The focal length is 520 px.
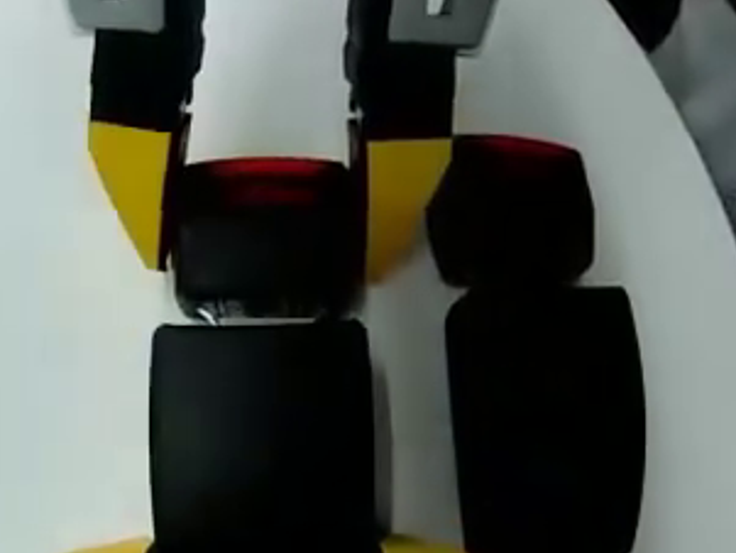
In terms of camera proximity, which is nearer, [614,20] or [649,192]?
[649,192]

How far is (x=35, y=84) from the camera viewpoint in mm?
178

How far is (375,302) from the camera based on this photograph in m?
0.159

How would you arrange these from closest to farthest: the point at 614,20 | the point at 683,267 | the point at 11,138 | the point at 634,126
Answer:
the point at 11,138
the point at 683,267
the point at 634,126
the point at 614,20

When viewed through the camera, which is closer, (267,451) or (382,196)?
(267,451)

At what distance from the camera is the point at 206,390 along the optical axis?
0.107 metres

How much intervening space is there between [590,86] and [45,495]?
27.6 centimetres

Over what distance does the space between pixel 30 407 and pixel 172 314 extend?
0.053 m

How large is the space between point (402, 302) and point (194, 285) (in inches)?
2.49

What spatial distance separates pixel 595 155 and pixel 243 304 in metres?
0.161

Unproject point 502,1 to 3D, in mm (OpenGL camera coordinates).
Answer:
(79, 146, -247)

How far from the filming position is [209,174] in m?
0.139

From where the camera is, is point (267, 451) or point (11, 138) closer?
point (267, 451)

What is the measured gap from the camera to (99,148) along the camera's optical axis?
11.4 cm

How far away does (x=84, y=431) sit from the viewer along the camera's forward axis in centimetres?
12.7

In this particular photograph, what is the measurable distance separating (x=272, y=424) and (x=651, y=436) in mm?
133

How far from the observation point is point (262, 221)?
0.452 ft

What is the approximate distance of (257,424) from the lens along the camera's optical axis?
0.346 feet

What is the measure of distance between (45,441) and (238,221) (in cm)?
8.6

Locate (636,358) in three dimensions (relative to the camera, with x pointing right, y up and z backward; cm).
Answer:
(7.8, -2.2, -13.3)

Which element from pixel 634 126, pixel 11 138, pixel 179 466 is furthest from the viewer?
pixel 634 126

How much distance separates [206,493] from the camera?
3.86 inches

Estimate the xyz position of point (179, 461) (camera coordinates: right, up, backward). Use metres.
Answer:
(-0.039, -0.040, -0.100)
